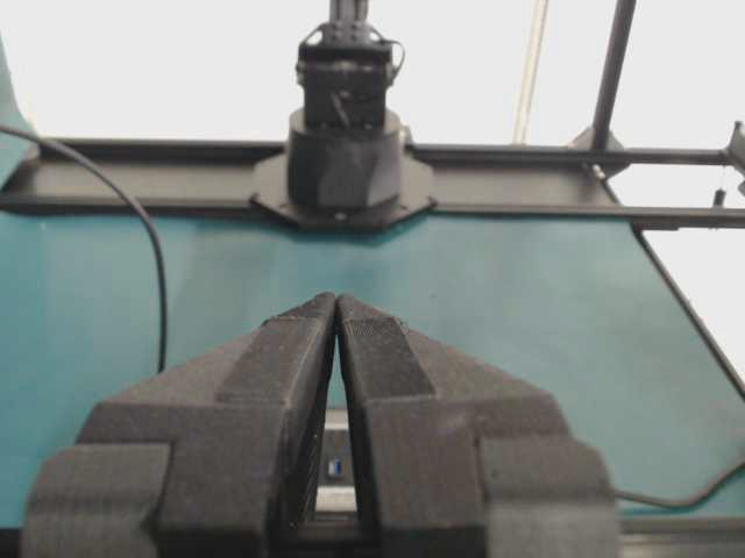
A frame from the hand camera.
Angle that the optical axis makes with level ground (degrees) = 33
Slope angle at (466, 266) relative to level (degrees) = 0
